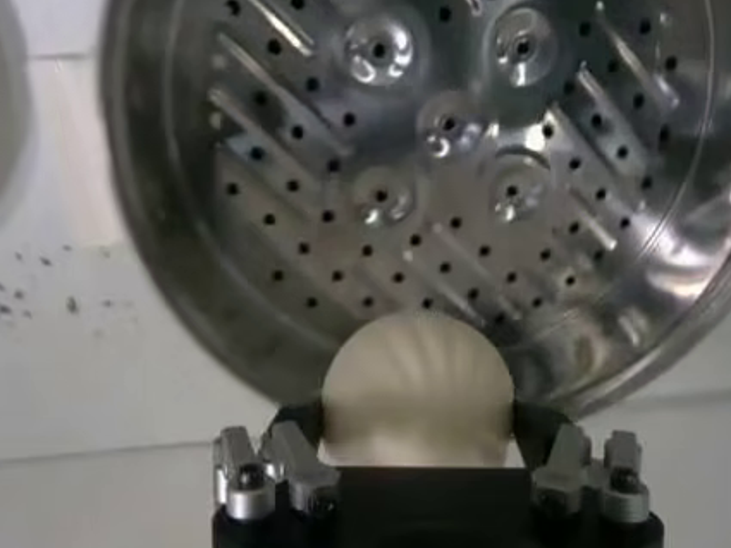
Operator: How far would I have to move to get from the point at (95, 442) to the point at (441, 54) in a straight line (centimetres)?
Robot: 45.9
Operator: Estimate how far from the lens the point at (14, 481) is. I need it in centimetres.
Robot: 50.5
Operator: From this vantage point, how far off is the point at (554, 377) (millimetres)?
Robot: 272
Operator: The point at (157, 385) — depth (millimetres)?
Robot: 497
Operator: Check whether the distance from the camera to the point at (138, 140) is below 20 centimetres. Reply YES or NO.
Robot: NO
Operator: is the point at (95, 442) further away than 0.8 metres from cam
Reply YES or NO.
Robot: NO
